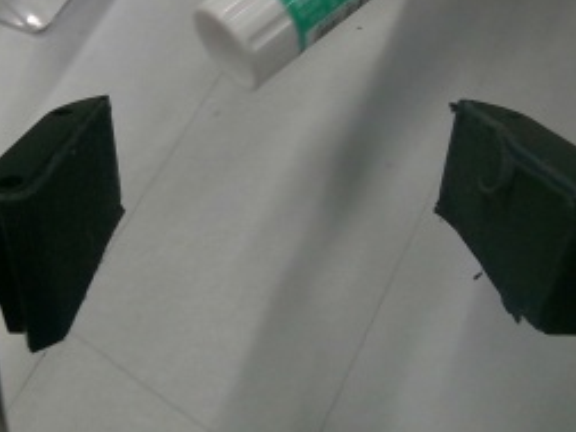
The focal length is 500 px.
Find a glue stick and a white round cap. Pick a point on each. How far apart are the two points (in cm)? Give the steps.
Glue stick: at (276, 10), depth ≈ 11.5 cm
White round cap: at (242, 19), depth ≈ 11.4 cm
Offset across the image ≈ 0.8 cm
Depth offset = 11.5 - 11.4 = 0.1 cm
Total distance = √(offset across the image² + depth offset²) = √(0.8² + 0.1²) = 0.8 cm
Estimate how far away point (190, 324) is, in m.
0.160
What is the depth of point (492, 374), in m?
0.131
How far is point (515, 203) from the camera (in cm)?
8.7
